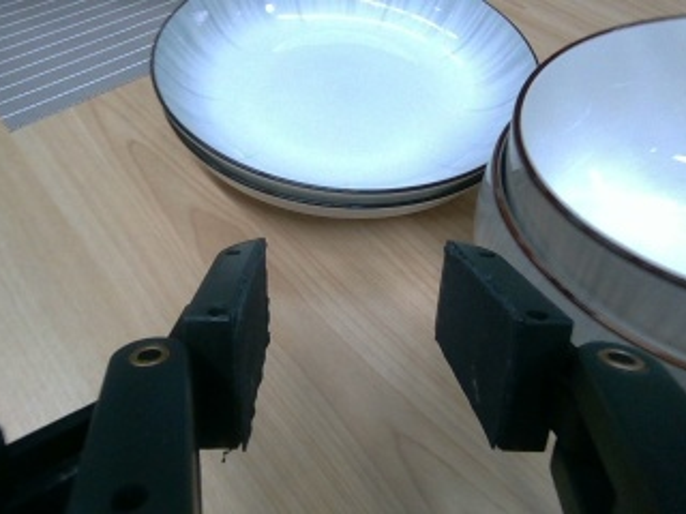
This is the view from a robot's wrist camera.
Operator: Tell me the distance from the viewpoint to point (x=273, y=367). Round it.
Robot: 0.17 meters, roughly.
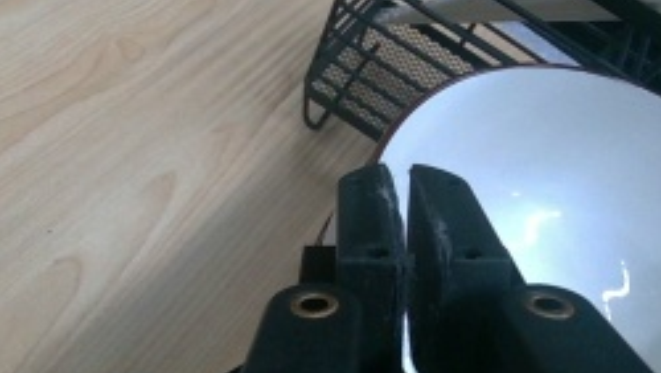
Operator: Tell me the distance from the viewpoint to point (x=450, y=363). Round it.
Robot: 0.08 meters, roughly.
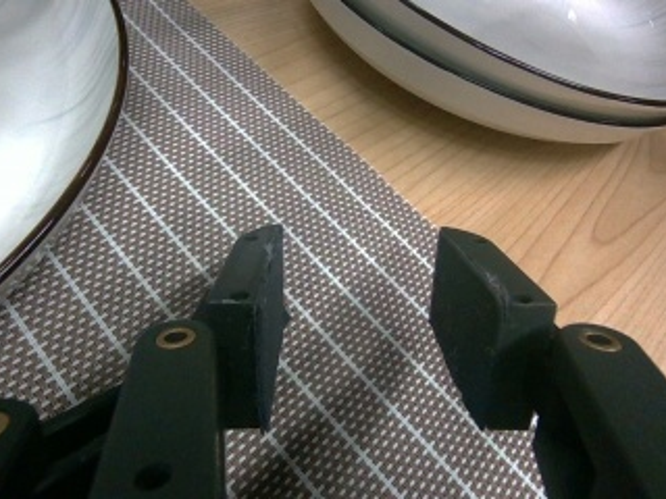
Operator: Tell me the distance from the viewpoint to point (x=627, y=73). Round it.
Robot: 0.19 meters, roughly.
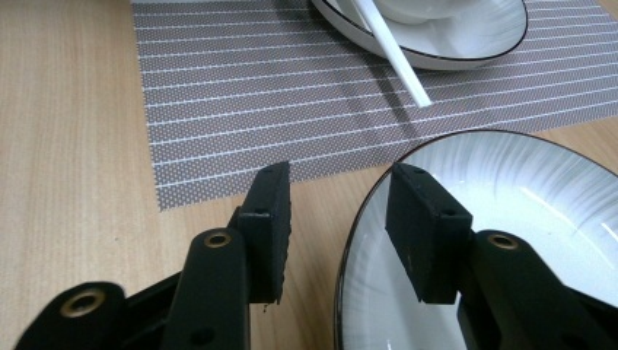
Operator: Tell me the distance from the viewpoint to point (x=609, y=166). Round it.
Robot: 0.22 meters, roughly.
